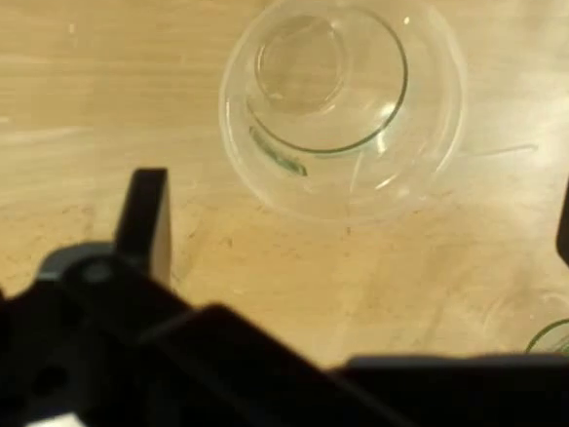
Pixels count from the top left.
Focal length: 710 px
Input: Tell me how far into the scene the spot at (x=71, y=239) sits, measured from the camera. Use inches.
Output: 14.8 inches
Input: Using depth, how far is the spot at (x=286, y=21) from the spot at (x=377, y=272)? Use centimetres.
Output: 14.6 centimetres
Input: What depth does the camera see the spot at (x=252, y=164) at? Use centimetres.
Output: 37.4 centimetres
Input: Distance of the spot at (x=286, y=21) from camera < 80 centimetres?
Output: yes
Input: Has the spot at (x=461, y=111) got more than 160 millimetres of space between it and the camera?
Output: yes
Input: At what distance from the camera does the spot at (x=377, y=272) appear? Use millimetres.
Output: 401 millimetres
